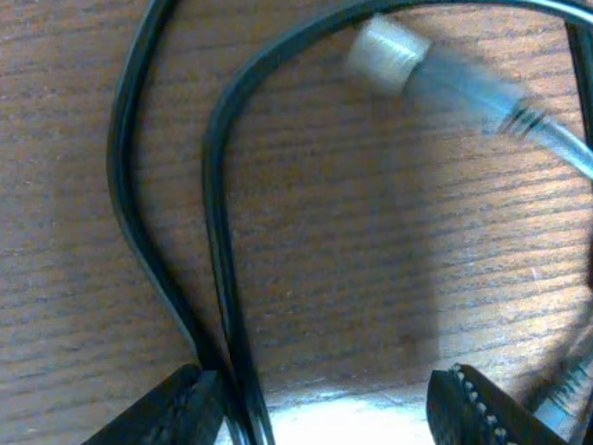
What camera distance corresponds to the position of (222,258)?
0.317ft

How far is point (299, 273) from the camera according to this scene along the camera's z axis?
0.327 ft

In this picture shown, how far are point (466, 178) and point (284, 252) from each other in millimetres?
45

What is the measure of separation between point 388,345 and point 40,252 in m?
0.08

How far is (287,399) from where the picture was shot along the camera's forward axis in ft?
0.33

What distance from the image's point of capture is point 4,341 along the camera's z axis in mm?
96

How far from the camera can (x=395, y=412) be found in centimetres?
10.4

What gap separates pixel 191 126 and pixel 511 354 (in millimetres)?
91

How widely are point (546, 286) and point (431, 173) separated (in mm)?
41

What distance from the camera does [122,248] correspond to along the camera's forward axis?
0.315 ft

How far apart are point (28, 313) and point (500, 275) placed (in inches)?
4.10

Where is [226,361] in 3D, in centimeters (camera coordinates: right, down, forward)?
(-1.5, 3.0, 10.0)

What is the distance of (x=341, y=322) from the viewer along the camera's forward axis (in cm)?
10.1

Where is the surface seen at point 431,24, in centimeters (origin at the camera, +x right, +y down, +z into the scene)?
(3.0, -4.3, 9.7)

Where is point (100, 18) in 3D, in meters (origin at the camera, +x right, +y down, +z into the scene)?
(-0.038, -0.040, 0.092)

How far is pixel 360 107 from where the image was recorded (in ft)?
0.32

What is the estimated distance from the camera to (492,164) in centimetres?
10.1
